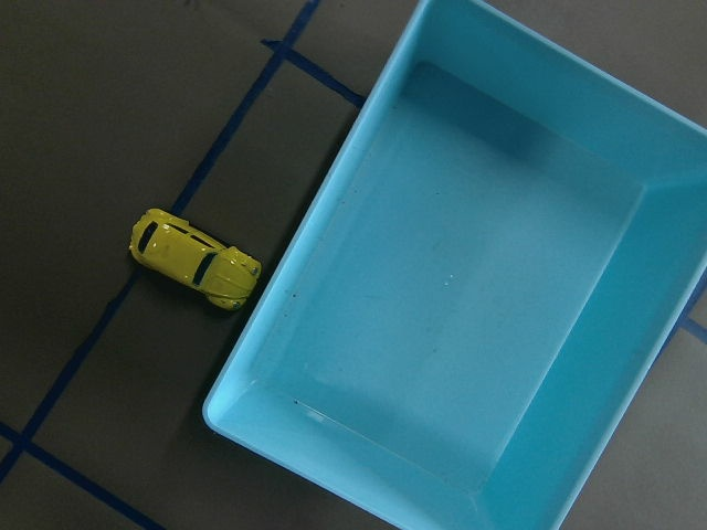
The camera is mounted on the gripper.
What's the minimum gripper opening that fits around the car in m? 0.042 m
Check the length of the car. In m, please. 0.106 m
What's the camera's distance to the car in m? 0.390 m
